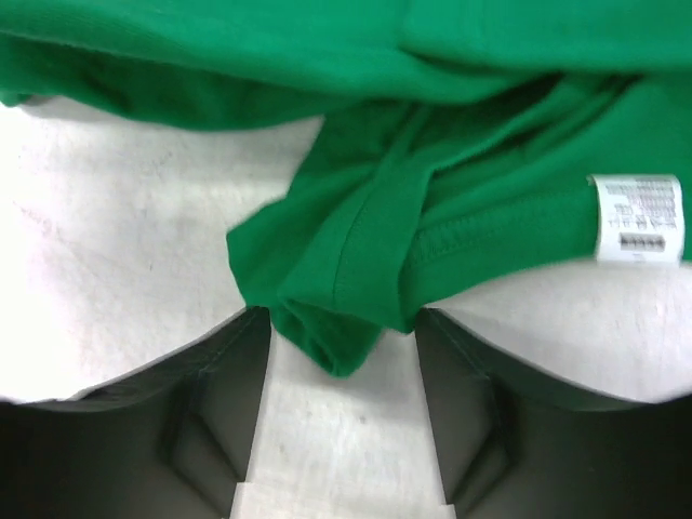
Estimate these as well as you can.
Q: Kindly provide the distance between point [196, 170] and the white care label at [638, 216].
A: Roughly 178 mm.
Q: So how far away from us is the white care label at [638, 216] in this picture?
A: Roughly 142 mm.
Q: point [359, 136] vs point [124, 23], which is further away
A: Point [359, 136].
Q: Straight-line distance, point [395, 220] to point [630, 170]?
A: Roughly 84 mm.
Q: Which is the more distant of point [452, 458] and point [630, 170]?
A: Point [630, 170].
